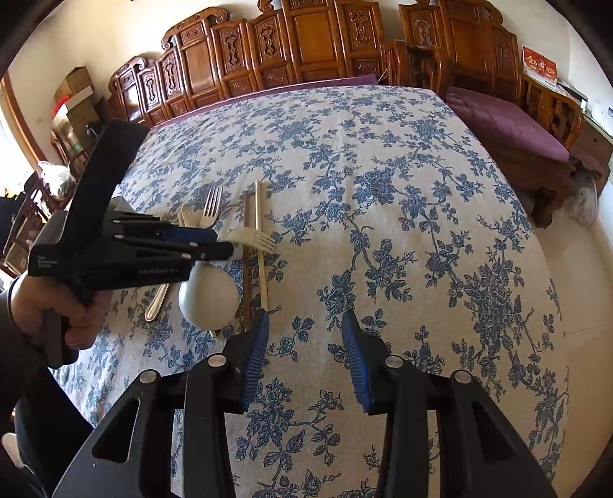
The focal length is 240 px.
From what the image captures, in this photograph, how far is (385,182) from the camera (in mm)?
249

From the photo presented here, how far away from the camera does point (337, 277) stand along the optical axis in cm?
19.2

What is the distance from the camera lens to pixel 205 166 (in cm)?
35.7

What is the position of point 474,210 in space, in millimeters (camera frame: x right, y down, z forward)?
(184, -52, 204)

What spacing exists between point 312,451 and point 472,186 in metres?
0.311

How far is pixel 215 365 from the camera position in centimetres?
7.1

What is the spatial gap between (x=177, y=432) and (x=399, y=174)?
0.347 m

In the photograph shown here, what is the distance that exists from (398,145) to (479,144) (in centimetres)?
15.6

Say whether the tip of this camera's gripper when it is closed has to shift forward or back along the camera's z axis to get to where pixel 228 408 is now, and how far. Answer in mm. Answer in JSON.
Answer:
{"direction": "back", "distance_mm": 70}

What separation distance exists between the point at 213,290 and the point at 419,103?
1.744 ft

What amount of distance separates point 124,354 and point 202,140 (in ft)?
1.469

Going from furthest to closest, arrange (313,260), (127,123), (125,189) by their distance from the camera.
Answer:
(125,189), (313,260), (127,123)

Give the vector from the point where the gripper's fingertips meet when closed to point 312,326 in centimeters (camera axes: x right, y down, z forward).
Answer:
(0.5, 1.4, 4.3)

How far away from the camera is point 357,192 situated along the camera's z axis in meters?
0.246

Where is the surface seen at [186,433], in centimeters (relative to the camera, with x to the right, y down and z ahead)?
(-3.0, 4.4, 4.2)

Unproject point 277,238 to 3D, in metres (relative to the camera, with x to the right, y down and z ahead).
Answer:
(-0.026, -0.020, 0.229)

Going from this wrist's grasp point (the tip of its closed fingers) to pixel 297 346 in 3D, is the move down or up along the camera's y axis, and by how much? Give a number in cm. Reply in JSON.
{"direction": "down", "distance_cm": 2.8}

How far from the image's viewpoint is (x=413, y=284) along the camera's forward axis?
17.5 centimetres

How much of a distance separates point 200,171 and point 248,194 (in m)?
0.145

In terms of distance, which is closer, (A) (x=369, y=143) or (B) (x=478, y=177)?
(B) (x=478, y=177)

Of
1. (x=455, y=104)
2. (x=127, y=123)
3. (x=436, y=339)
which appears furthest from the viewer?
(x=455, y=104)

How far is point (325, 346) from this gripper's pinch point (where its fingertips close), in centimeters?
4.4

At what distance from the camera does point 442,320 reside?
15.3 centimetres

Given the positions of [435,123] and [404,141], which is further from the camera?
[435,123]

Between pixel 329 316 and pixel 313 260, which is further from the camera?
pixel 313 260

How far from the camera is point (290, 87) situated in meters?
0.946

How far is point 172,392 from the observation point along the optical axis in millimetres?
60
